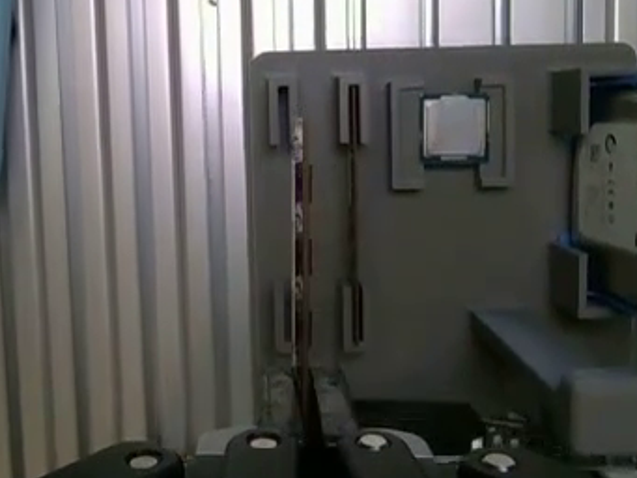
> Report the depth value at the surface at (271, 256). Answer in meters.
0.409 m.
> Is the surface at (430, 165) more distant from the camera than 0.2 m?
Yes.
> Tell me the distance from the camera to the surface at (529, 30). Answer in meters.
0.405 m.
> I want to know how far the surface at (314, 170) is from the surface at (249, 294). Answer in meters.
0.079 m.
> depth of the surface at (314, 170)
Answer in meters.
0.400 m.
